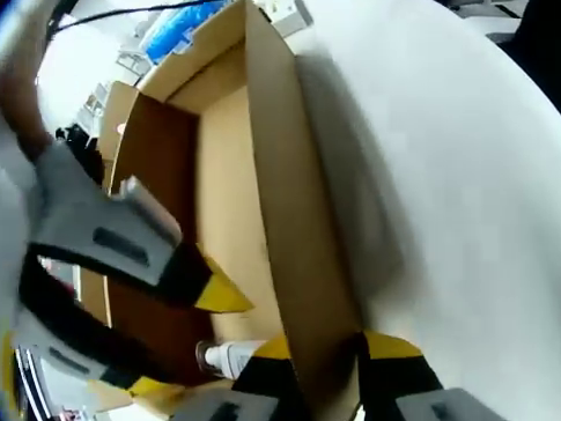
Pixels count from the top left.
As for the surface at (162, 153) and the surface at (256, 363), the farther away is the surface at (162, 153).
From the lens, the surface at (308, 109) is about 0.192 metres away.
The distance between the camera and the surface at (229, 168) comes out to 0.222 metres.
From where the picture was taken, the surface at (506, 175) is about 0.099 metres away.
